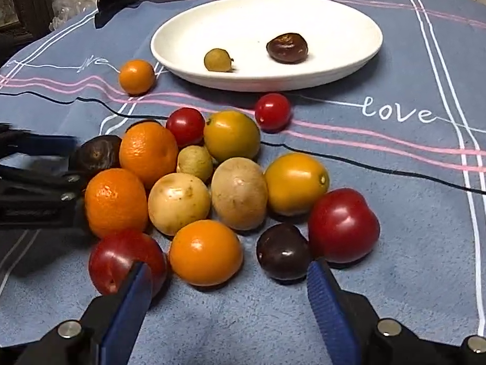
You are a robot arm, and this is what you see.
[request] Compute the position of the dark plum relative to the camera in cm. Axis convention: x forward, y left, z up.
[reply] (15.7, -2.5, -3.3)
